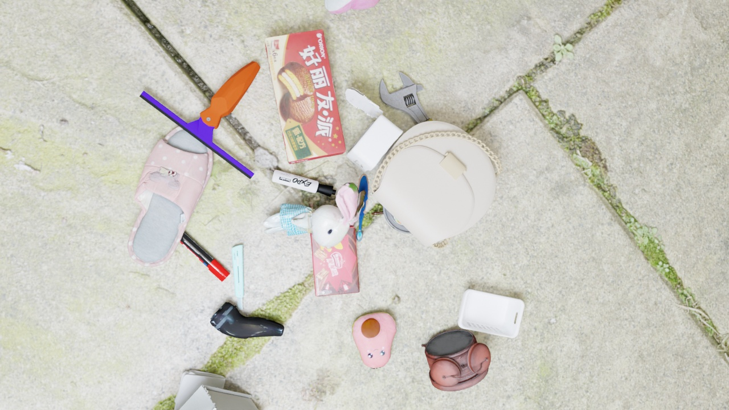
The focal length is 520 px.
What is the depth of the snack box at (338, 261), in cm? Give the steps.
Edge pixels: (350, 227), (355, 293)
Actual span parallel to the image plane ≈ 13.1 cm
Apparent span = √((355 − 350)² + (293 − 227)²) = 66 px
Distance from the camera = focal length × actual span ÷ apparent span = 520 × 13.1 ÷ 66 = 103.2 cm
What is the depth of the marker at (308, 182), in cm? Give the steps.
Edge pixels: (272, 175), (335, 192)
Actual span parallel to the image plane ≈ 12.8 cm
Apparent span = √((335 − 272)² + (192 − 175)²) = 65 px
Distance from the camera = focal length × actual span ÷ apparent span = 520 × 12.8 ÷ 65 = 102.4 cm
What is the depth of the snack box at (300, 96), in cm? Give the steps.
Edge pixels: (293, 33), (317, 157)
Actual span parallel to the image plane ≈ 24.3 cm
Apparent span = √((317 − 293)² + (157 − 33)²) = 126 px
Distance from the camera = focal length × actual span ÷ apparent span = 520 × 24.3 ÷ 126 = 100.3 cm
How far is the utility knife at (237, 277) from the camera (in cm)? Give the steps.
Edge pixels: (237, 244), (239, 309)
Actual span parallel to the image plane ≈ 12.7 cm
Apparent span = √((239 − 237)² + (309 − 244)²) = 65 px
Distance from the camera = focal length × actual span ÷ apparent span = 520 × 12.7 ÷ 65 = 101.6 cm
